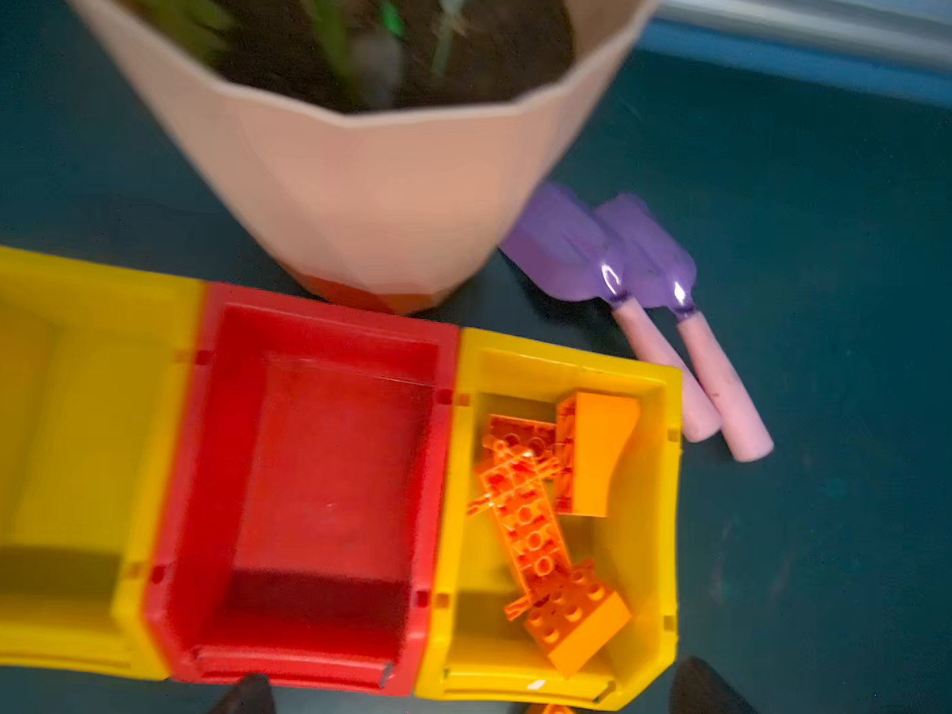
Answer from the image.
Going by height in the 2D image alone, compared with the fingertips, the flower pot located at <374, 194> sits higher.
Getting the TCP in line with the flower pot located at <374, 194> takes 2.7 centimeters left and 8.3 centimeters up.
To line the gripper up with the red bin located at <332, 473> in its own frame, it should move 7.9 centimeters left and 6.5 centimeters down.
